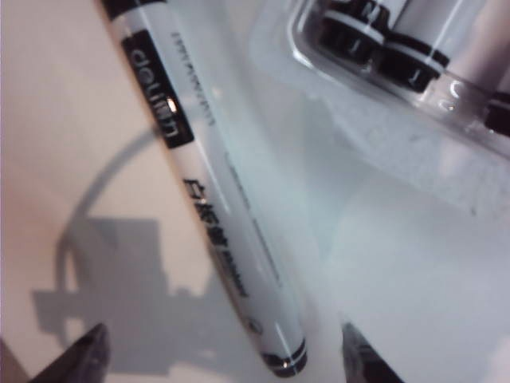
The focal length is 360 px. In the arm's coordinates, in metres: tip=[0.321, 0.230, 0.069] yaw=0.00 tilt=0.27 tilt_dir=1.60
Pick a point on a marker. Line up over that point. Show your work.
Marker: at (146, 31)
Going straight down, the gripper lands at: (230, 303)
Offset right in the picture: about -0.018 m
Offset up in the picture: about 0.074 m
Picture right, in the arm's axes = (cos(yaw), sin(yaw)) = (cos(0.00), sin(0.00)) = (1.000, 0.000)
Picture up, in the arm's axes = (-sin(yaw), cos(yaw)) = (0.000, 1.000)
Move = offset right * picture right + offset up * picture up = -0.018 * (1.000, 0.000) + 0.074 * (0.000, 1.000) = (-0.018, 0.074) m
New position = tip + move = (0.321, 0.230) + (-0.018, 0.074) = (0.303, 0.304) m
Length of the move = sqrt((-0.018)^2 + 0.074^2) = 0.076 m
Lined up to begin with (within 0.02 m)? 0.076 >= 0.02, so no
